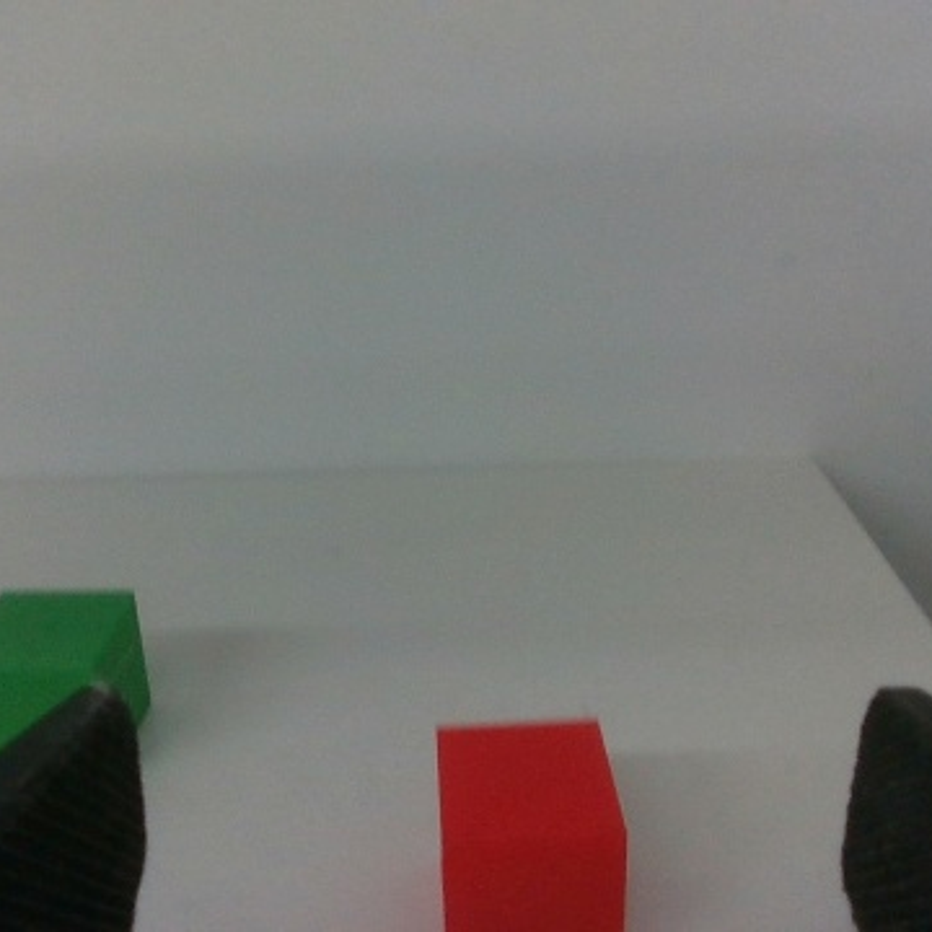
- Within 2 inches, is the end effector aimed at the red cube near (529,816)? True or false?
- false
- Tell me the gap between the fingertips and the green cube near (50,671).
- From the end effector fingertips to the green cube near (50,671) it is 11.9 inches.
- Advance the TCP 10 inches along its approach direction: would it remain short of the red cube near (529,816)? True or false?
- false
